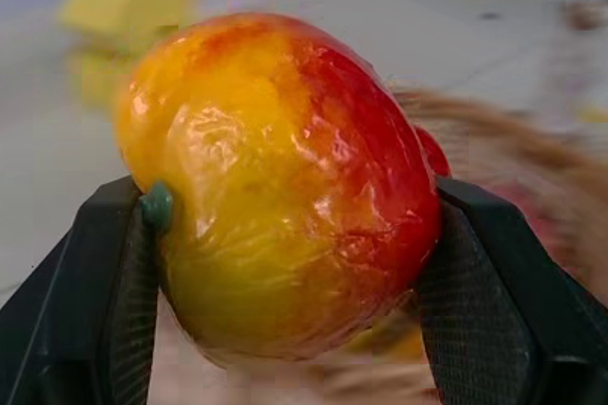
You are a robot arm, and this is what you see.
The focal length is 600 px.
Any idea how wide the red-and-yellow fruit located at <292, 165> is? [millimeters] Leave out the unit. 36
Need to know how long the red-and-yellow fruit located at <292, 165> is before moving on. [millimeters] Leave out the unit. 51
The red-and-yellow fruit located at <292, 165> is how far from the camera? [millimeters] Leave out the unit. 77
